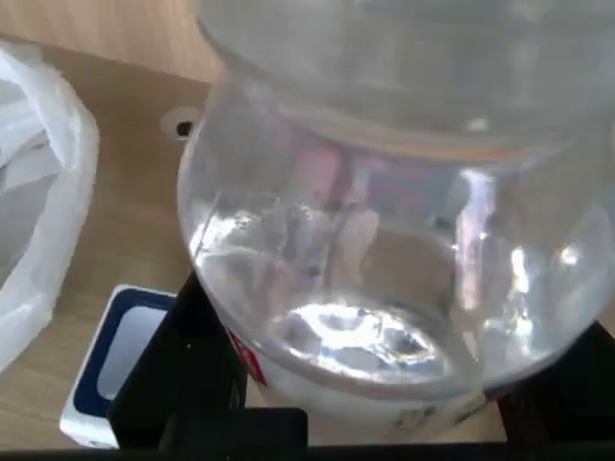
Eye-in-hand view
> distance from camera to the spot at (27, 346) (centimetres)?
34.6 centimetres or so.
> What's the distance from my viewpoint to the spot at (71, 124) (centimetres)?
Roughly 36.2 centimetres.
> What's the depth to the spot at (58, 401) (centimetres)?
It's roughly 33.1 centimetres from the lens.
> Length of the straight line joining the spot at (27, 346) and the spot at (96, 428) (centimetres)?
Close to 13.2 centimetres.
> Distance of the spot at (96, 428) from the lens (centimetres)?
Estimated at 26.4 centimetres.
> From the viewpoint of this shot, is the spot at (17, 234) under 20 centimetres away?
No
